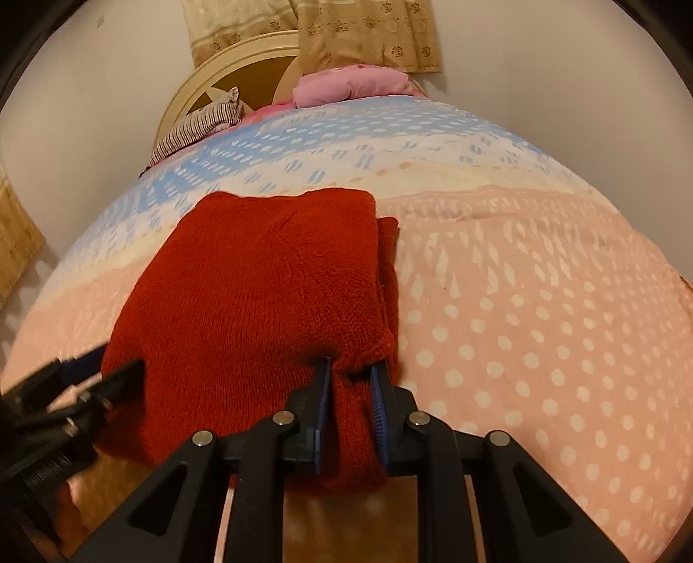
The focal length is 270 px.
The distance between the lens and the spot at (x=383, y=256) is 0.175m.
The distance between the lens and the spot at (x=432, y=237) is 0.206m.
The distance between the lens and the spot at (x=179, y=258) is 0.177m.
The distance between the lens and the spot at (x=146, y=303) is 0.147m.
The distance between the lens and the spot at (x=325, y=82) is 0.902m.
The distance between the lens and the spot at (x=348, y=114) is 0.655m.
